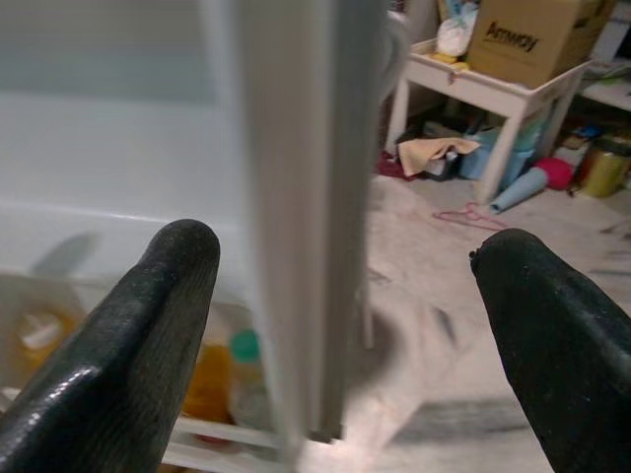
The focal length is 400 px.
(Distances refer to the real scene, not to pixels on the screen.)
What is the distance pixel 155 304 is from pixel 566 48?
1.449 meters

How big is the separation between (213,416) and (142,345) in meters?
0.433

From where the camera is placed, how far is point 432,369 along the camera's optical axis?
0.920 m

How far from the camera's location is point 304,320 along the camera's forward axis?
1.121ft

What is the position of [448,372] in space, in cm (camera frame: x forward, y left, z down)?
(91.6, -30.4, 32.3)

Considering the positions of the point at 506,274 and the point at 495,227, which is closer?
the point at 506,274

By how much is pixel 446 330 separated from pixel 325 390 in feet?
1.994

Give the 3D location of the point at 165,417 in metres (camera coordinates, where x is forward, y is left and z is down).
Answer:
(0.071, 0.027, 0.033)

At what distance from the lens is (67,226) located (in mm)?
326

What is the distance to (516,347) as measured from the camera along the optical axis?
3.29 inches

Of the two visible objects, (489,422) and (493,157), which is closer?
(489,422)

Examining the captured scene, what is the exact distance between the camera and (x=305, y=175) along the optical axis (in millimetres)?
246

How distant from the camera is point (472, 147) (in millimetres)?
1351

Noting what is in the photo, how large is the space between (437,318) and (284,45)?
956 millimetres

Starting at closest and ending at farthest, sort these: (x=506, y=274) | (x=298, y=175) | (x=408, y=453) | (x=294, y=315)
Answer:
(x=506, y=274) < (x=298, y=175) < (x=294, y=315) < (x=408, y=453)

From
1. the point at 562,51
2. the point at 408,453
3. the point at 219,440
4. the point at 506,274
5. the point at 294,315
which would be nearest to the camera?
the point at 506,274

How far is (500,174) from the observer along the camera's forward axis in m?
1.301

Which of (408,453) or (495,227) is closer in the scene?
(408,453)

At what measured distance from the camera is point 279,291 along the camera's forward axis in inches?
10.13

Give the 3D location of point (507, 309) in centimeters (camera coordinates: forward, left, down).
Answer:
(8.8, -4.2, 1.7)

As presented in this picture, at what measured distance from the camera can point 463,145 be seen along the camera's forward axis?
53.49 inches

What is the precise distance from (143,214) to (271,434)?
0.879ft

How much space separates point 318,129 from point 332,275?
14.1 cm
